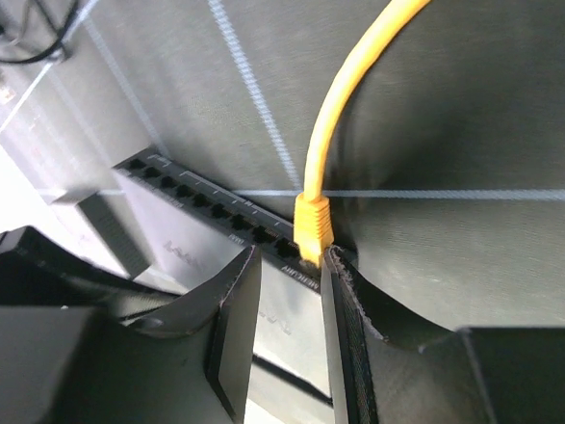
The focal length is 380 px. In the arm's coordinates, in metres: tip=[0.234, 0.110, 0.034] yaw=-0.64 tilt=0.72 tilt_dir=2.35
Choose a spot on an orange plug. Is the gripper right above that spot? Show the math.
Orange plug: at (313, 229)
Where the gripper would land: (300, 243)
Offset right in the picture: about 0.005 m
Offset up in the picture: about 0.011 m
Picture right, in the arm's axes = (cos(yaw), sin(yaw)) = (cos(-0.64), sin(-0.64)) = (0.802, -0.597)
Picture up, in the arm's axes = (-sin(yaw), cos(yaw)) = (0.597, 0.802)
Move = offset right * picture right + offset up * picture up = 0.005 * (0.802, -0.597) + 0.011 * (0.597, 0.802) = (0.011, 0.006) m
New position = tip + move = (0.234, 0.110) + (0.011, 0.006) = (0.245, 0.116) m
Distance to move = sqrt(0.011^2 + 0.006^2) = 0.013 m
Lined up (within 0.02 m)? 0.013 < 0.02, so yes
